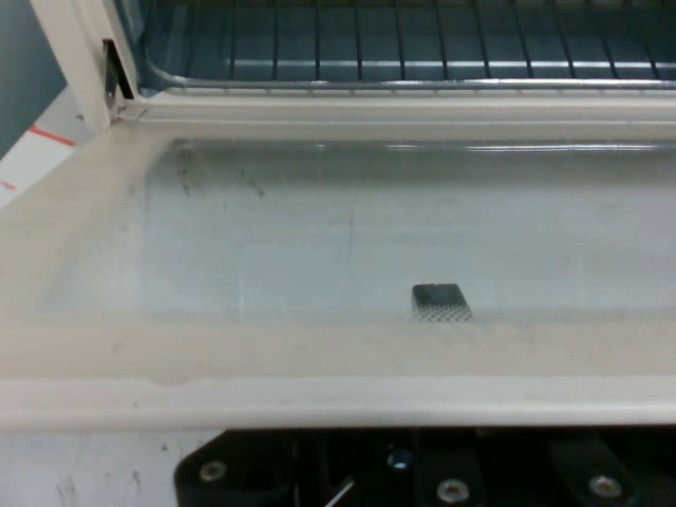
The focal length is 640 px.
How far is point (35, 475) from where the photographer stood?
28.5 cm

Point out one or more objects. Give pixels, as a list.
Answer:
- wire rack (423, 42)
- glass (339, 221)

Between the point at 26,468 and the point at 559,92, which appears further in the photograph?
the point at 559,92

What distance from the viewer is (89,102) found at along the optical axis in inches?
12.99

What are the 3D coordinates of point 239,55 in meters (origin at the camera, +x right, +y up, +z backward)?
(-0.059, 0.117, -0.381)

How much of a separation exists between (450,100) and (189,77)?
143 mm

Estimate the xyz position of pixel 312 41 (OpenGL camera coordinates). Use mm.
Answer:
(-16, 128, -387)

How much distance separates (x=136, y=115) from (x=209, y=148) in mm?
42

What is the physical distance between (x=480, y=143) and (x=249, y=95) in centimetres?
13.1

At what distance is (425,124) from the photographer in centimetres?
35.3

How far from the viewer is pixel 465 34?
38.2 centimetres

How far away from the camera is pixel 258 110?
0.345m

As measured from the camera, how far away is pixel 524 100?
1.127 ft

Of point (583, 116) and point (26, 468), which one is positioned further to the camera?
point (583, 116)

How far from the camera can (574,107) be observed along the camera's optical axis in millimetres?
346

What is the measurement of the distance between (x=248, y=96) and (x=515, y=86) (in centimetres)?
14.4

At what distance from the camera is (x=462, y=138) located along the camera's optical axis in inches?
14.20
